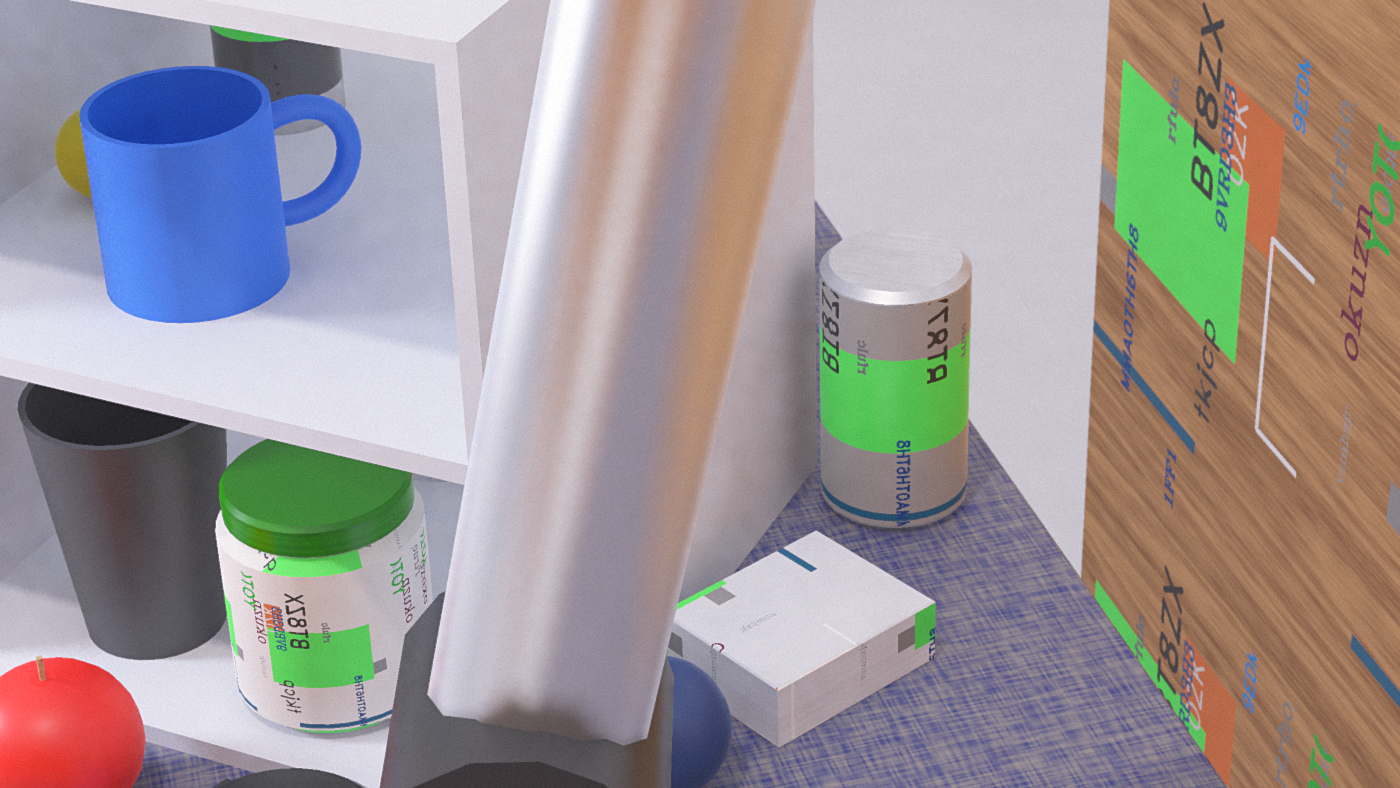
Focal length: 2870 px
estimated depth of the spot at 478,778: 0.797 m
the spot at 813,316 to the jar at 320,583 depth separation: 0.177 m
the spot at 829,244 z distance from camera: 1.510 m
